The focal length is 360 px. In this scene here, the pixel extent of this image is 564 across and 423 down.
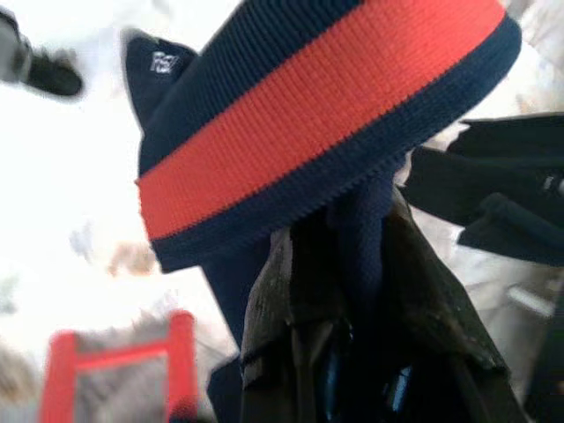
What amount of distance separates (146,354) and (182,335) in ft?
0.308

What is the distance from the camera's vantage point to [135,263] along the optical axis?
83.6 cm

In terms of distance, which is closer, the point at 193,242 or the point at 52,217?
the point at 193,242

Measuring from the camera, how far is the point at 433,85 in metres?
0.054

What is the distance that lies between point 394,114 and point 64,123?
79.9 cm

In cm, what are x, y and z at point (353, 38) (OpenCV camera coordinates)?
(1.1, -2.6, 5.4)

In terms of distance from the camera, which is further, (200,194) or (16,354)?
(16,354)

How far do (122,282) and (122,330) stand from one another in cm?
13.4

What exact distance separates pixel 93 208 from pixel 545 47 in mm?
1365

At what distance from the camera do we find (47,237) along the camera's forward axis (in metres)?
0.754

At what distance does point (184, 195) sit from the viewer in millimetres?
69

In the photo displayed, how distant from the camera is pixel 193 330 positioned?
0.933 m

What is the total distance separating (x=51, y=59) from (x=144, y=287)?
52.2cm

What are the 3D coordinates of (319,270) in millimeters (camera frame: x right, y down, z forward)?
(6, 11, 61)

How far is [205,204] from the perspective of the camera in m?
0.066

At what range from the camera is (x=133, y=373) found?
913mm

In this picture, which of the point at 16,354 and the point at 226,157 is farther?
the point at 16,354

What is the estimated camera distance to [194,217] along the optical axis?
0.067m

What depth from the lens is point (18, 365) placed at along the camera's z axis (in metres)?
0.800

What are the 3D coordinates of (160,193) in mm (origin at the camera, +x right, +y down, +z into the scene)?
(-25, -3, 72)

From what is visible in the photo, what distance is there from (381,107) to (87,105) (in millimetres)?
795
